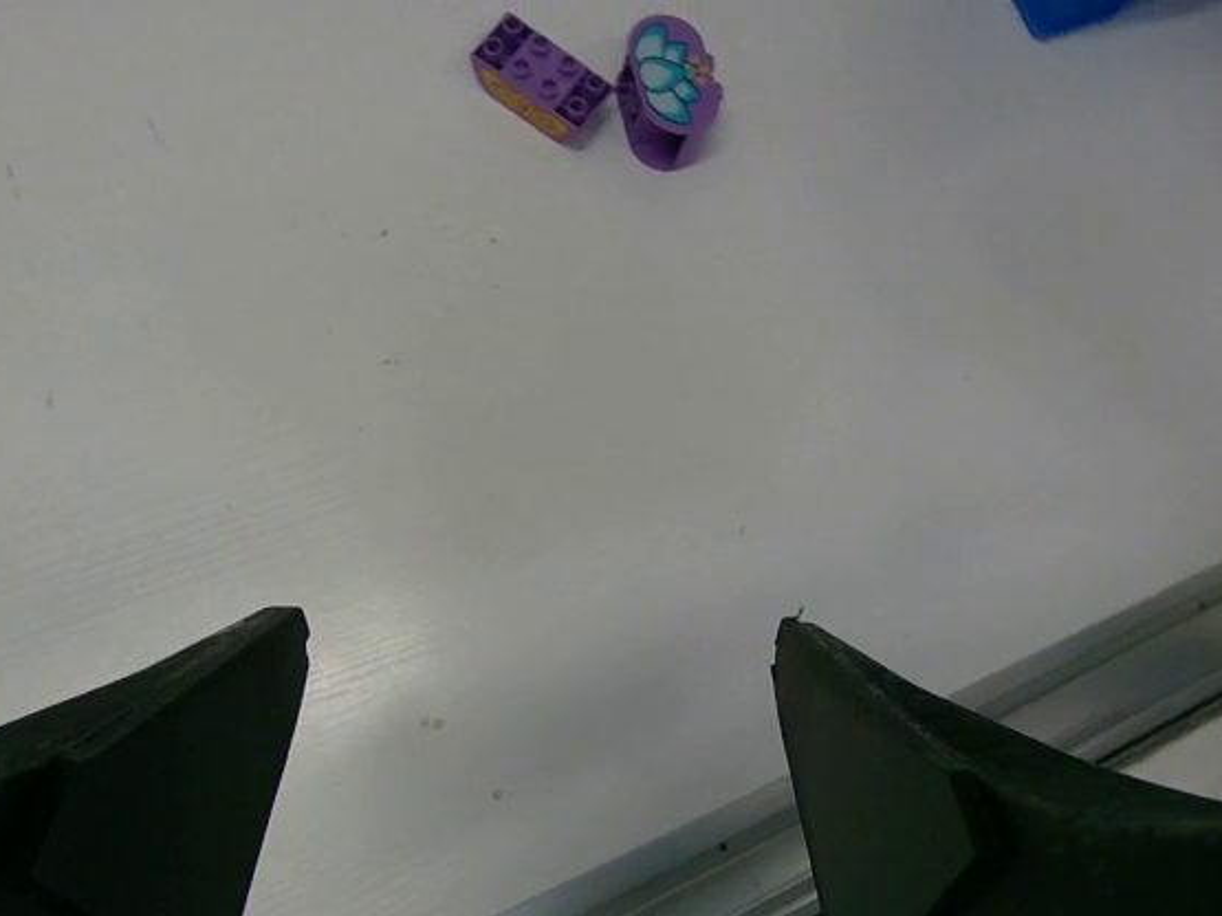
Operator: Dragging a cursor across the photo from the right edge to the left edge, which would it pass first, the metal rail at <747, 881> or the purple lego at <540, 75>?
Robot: the metal rail
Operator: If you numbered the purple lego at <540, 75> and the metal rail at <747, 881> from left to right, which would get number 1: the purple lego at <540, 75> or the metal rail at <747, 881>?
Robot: the purple lego
